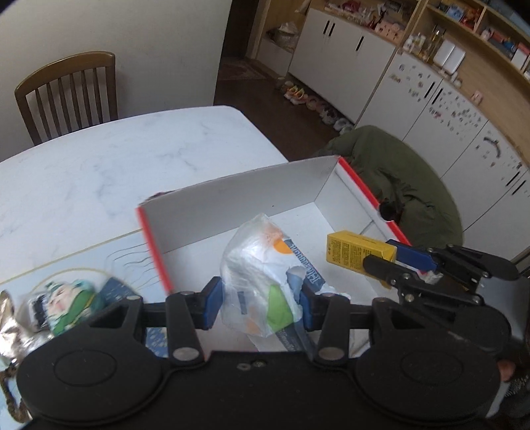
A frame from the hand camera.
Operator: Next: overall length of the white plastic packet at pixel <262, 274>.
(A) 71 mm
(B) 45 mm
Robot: (A) 71 mm
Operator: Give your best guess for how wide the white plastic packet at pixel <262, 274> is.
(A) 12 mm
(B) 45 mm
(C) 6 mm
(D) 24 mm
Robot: (B) 45 mm
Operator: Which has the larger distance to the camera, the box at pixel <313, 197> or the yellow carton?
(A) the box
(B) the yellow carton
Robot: (A) the box
